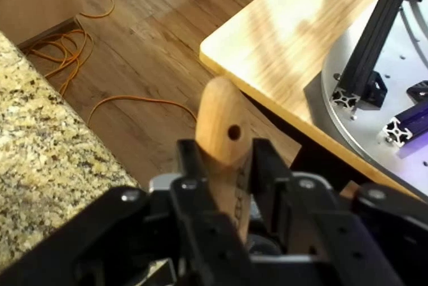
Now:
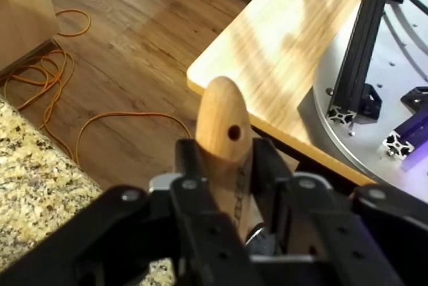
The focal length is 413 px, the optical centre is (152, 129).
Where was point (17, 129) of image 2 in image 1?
[31, 83]
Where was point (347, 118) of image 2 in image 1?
[351, 101]
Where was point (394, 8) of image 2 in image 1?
[412, 6]
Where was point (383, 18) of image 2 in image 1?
[400, 14]
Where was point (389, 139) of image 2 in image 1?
[389, 126]
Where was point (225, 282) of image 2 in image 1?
on the gripper
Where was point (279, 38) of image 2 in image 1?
[294, 23]
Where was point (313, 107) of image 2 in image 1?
[319, 89]
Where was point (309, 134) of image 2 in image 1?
[311, 114]
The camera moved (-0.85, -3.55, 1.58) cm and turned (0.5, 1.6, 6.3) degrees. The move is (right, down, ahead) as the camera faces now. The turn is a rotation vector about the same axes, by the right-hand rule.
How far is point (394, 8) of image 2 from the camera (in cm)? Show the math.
Same point in image 1: (412, 6)
Lens distortion: small
With the camera's turn undone = (412, 6) rotated by (-0.5, -1.6, -6.3) degrees = (381, -15)
Disparity in y = -15 - 8 = -23 px
Pixels from centre = -15 - 129 = -144 px
Depth = (focal length · move down - pixels from centre · move ahead) / disparity = (413 · (-3.55) - (-144) · 1.58) / (-23) = (-1466.15 - (-227.52)) / (-23) = -1238.63 / (-23) = 53.9 cm
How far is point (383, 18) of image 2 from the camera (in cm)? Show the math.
Same point in image 1: (400, 14)
Lens distortion: small
With the camera's turn undone = (400, 14) rotated by (-0.5, -1.6, -6.3) degrees = (370, -6)
Disparity in y = -6 - 18 = -24 px
Pixels from centre = -6 - 129 = -135 px
Depth = (focal length · move down - pixels from centre · move ahead) / disparity = (413 · (-3.55) - (-135) · 1.58) / (-24) = (-1466.15 - (-213.3)) / (-24) = -1252.85 / (-24) = 52.2 cm
